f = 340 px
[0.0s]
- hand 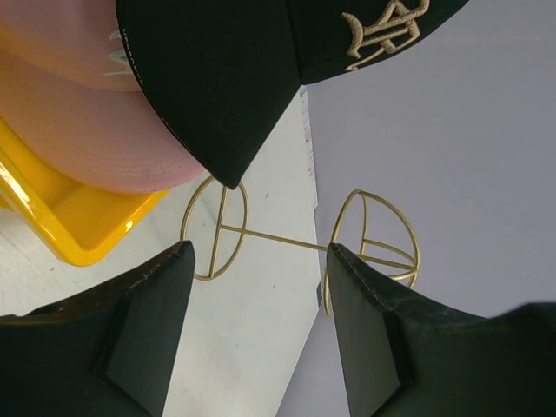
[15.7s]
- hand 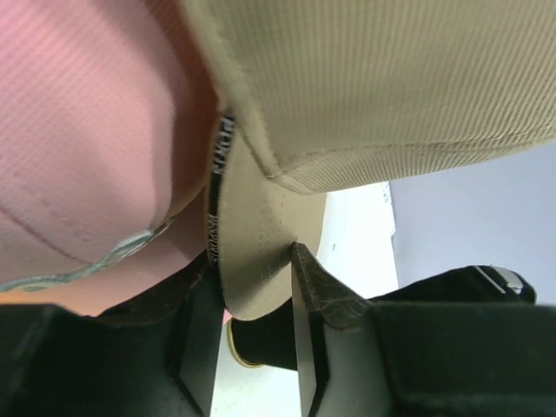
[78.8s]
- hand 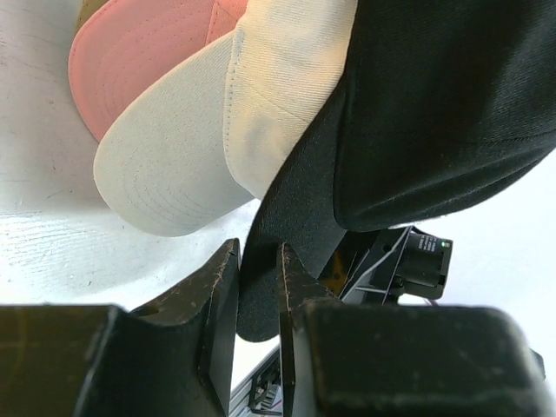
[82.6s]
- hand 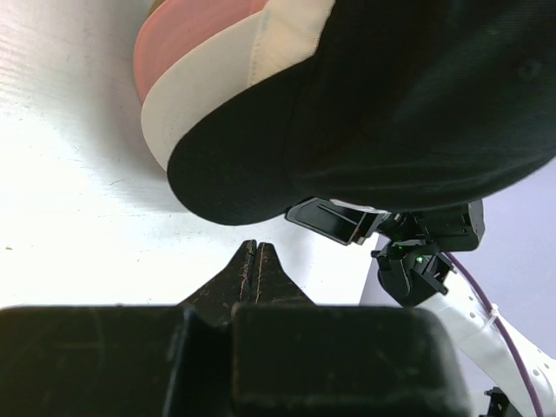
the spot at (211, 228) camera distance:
35.0cm.
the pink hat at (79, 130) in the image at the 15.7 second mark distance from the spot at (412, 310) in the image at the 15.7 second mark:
5.3cm.
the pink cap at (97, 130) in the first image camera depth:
21.6cm.
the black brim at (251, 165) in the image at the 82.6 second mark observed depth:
18.3cm.
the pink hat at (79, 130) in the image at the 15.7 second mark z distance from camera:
5.3cm.
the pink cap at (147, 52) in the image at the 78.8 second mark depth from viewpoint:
15.1cm.
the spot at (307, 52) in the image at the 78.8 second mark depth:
12.0cm.
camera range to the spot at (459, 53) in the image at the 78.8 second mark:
10.6cm.
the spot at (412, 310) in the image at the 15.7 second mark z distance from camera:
3.4cm.
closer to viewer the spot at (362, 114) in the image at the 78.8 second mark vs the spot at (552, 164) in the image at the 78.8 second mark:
The spot at (362, 114) in the image at the 78.8 second mark.
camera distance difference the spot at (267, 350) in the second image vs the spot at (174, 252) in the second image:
16.8cm.
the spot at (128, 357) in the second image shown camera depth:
5.4cm.
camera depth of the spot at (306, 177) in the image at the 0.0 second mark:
72.0cm.
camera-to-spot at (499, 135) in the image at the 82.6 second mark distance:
12.3cm.
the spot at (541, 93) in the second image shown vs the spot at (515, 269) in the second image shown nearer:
The spot at (541, 93) in the second image shown.
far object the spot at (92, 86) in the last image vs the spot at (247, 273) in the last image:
The spot at (92, 86) in the last image.
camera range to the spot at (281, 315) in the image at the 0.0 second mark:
75.1cm.
